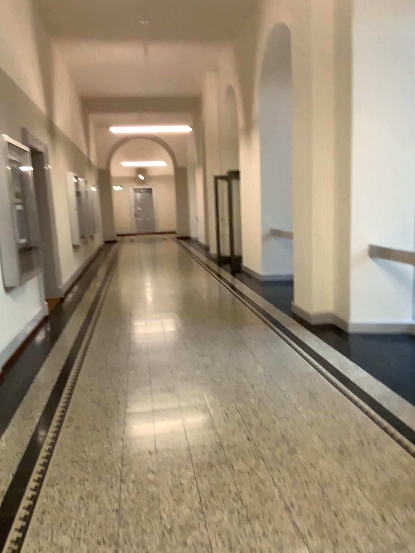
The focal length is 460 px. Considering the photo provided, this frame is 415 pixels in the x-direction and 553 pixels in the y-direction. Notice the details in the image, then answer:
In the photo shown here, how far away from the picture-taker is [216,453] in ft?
8.93

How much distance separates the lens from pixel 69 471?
2.61 meters

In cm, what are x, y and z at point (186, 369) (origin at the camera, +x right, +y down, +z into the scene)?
(-20, 85, 415)

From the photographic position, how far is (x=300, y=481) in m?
2.42

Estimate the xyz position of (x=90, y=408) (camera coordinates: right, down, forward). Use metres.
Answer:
(-0.87, 0.99, 3.42)

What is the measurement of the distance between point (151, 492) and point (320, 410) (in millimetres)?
1372

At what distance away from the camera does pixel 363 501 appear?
2.25 m

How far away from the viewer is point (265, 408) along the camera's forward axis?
10.8 ft

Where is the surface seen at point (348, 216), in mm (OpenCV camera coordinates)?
(1454, -613, 4805)

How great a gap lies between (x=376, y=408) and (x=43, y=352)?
3301 mm

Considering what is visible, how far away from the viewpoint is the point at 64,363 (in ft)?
14.6

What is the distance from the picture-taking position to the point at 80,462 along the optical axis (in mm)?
2697

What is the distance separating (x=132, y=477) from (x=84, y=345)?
2636mm

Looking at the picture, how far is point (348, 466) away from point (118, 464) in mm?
1286

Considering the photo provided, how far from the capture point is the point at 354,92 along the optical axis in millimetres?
4695

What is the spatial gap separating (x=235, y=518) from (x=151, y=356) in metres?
2.49

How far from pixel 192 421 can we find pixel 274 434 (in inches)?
22.6

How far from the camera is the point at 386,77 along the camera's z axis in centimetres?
454
